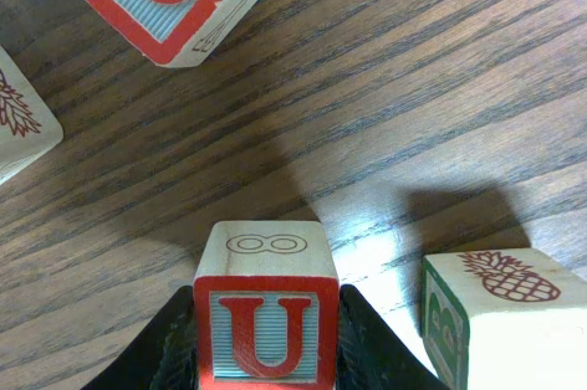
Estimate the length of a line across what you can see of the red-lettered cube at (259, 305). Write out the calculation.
Physical span ≈ 2.9 cm
Edges: (195, 305), (337, 305)
Apparent span = 337 − 195 = 142 px
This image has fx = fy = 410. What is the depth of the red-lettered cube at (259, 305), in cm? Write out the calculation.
Depth = focal length × physical span / apparent span = 410 × 2.9 / 142 = 8.4 cm
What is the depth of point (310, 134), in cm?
10.4
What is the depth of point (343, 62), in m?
0.099
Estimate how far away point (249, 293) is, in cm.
8.2
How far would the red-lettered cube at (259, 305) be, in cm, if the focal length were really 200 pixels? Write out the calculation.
Depth = focal length × physical span / apparent span = 200 × 2.9 / 142 = 4.1 cm
